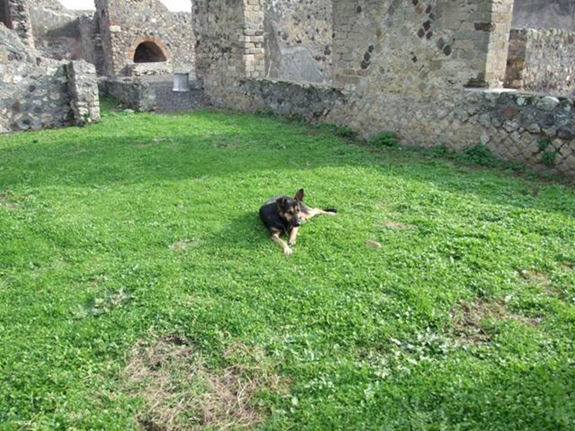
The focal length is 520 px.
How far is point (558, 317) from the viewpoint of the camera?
3537mm

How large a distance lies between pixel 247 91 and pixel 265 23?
4.36 metres

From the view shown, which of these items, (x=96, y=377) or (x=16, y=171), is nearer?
(x=96, y=377)

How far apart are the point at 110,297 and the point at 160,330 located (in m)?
0.65

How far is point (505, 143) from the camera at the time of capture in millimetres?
7301

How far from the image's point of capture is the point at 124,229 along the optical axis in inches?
204

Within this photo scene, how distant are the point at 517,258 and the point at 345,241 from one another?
4.84 ft

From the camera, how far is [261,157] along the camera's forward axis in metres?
7.98

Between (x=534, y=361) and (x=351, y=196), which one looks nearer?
(x=534, y=361)

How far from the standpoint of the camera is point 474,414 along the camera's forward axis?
274cm

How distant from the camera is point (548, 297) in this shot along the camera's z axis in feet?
12.5

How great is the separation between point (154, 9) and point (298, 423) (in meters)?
20.8

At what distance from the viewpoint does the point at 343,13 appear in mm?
9555

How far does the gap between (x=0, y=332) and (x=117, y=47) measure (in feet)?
59.7

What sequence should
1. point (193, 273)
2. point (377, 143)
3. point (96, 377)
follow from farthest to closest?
point (377, 143)
point (193, 273)
point (96, 377)

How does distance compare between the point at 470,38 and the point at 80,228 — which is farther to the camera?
the point at 470,38

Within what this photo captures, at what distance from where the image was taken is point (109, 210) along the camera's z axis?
18.9 feet

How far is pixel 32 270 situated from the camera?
174 inches

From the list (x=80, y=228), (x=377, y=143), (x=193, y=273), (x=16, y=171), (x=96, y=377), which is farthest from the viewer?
(x=377, y=143)

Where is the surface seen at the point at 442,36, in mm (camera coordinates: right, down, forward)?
(2375, -2744, 7910)

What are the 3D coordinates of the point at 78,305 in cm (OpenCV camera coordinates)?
(-156, 67, 385)

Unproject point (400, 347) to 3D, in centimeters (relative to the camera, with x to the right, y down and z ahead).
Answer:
(73, 84, 332)

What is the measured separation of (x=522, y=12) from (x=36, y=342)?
64.5ft
